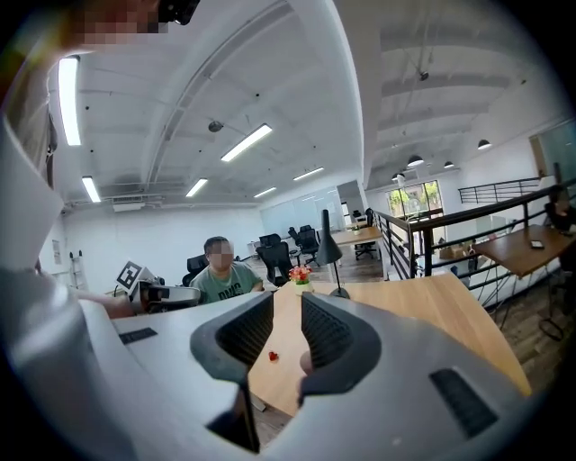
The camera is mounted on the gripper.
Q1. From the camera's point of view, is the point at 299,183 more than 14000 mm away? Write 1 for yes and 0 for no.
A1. 0

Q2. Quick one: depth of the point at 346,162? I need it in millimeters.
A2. Maybe 4780 mm.

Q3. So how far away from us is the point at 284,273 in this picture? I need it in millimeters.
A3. Close to 1981 mm.

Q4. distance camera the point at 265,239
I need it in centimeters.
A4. The point at 265,239 sits about 199.1 cm away.

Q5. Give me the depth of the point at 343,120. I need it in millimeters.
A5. Its depth is about 2950 mm.

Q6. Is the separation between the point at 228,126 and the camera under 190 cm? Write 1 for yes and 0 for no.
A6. 0

